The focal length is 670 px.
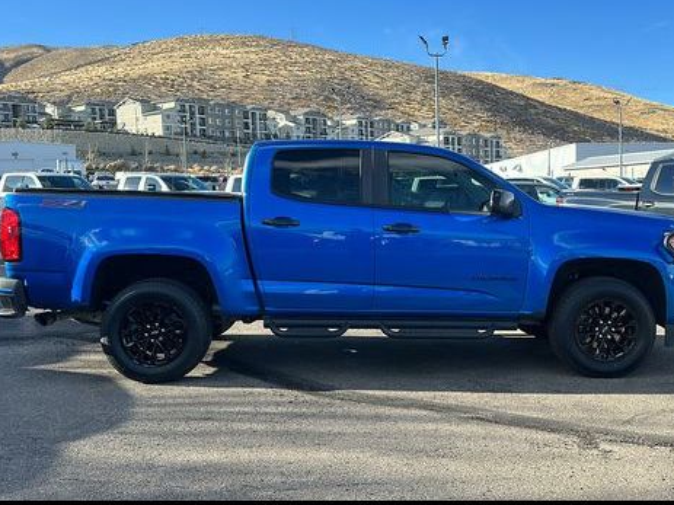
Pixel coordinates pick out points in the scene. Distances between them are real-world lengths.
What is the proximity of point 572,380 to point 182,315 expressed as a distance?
333 centimetres

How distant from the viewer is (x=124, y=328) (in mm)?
5678

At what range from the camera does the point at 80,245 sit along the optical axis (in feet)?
18.3

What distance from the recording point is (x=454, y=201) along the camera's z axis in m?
5.63

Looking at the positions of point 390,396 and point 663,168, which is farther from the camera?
point 663,168

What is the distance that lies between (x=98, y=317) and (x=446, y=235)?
3.23m

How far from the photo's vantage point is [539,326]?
19.5 feet

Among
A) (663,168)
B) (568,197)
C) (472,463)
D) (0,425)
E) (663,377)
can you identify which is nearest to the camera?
(472,463)

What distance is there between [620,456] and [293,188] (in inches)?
126

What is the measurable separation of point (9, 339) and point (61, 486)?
4.30m

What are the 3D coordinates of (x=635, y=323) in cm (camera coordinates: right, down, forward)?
(252, 60, 556)

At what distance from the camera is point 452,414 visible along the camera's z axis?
485cm

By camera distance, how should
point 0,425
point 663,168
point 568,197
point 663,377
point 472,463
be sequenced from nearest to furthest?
point 472,463 < point 0,425 < point 663,377 < point 663,168 < point 568,197

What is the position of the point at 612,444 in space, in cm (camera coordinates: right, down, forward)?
(176, 123, 423)

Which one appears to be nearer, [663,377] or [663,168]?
[663,377]

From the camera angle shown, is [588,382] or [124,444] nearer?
[124,444]

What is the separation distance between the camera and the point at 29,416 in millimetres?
4965

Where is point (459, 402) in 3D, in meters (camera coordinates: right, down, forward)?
(0.94, 1.15, 5.12)

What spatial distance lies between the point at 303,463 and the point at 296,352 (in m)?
2.67

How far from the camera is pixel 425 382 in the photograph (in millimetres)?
5677

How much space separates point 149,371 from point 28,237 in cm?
147

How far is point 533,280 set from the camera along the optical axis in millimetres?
5514

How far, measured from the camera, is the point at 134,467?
13.1ft
